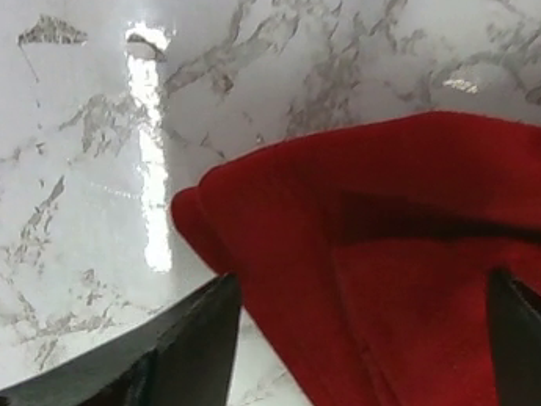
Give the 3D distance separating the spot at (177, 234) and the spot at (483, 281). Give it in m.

0.077 m

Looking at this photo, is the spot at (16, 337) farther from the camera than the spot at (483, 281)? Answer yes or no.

yes

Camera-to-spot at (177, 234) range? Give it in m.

0.161 m

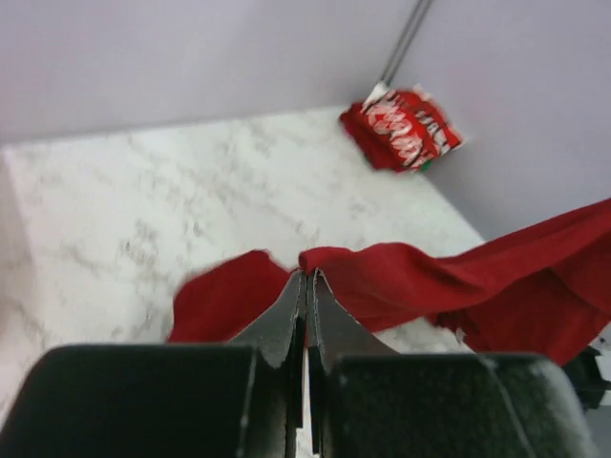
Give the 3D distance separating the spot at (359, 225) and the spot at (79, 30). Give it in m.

0.574 m

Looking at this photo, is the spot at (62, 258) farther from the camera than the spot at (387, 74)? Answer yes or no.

no

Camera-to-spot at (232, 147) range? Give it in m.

0.797 m

